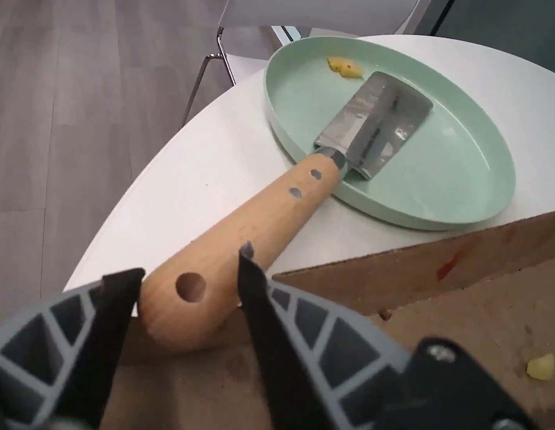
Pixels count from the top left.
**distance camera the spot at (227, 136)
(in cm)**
The camera sees the spot at (227, 136) at a depth of 23.6 centimetres.

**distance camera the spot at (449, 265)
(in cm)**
The camera sees the spot at (449, 265) at a depth of 19.7 centimetres.

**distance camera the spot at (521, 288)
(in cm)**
The camera sees the spot at (521, 288) at a depth of 23.4 centimetres.

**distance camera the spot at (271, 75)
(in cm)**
The camera sees the spot at (271, 75) at a depth of 26.2 centimetres.

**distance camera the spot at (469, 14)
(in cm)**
The camera sees the spot at (469, 14) at a depth of 96.9 centimetres.

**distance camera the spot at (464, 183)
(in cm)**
The camera sees the spot at (464, 183) at a depth of 27.3 centimetres.

